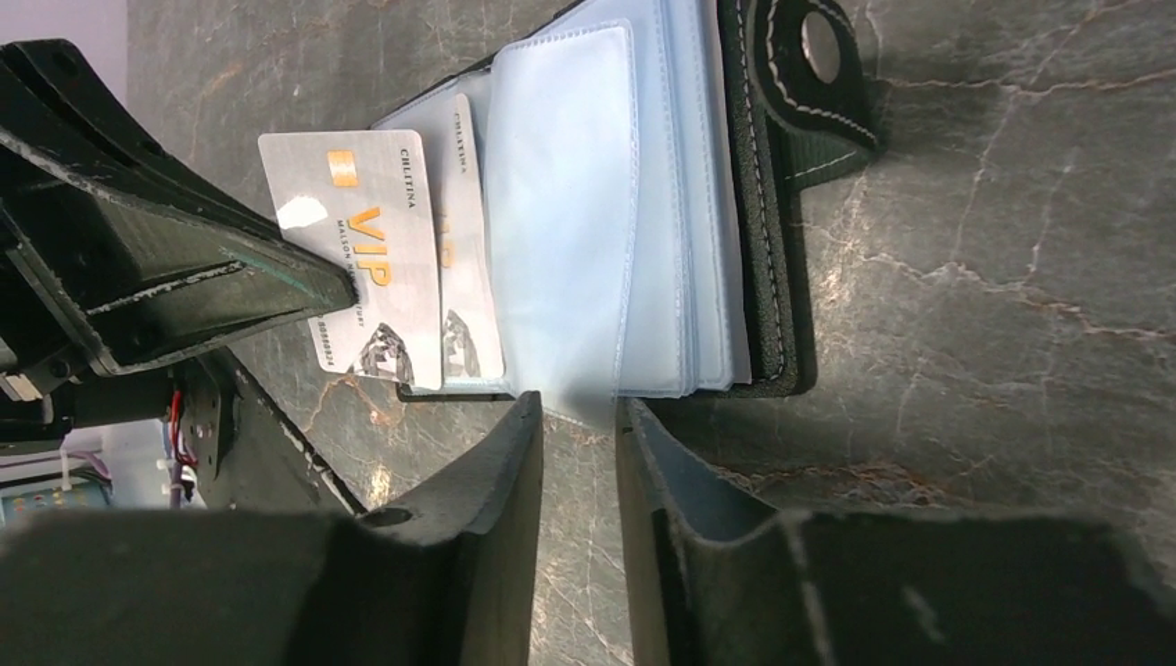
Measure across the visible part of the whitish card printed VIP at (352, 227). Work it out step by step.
Actual size ≈ 8.3 cm
Endpoints: (338, 132), (376, 376)
Apparent size = √((376 − 338)² + (376 − 132)²) = 247 px
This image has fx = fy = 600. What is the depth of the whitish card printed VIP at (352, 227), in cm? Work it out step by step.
Depth = focal length × actual size ÷ apparent size = 600 × 8.3 ÷ 247 = 20.2 cm
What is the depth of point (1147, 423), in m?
0.088
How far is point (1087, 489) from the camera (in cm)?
9.3
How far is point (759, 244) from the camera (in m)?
0.124
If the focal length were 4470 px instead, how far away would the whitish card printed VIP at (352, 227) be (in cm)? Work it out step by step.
Depth = focal length × actual size ÷ apparent size = 4470 × 8.3 ÷ 247 = 150.2 cm
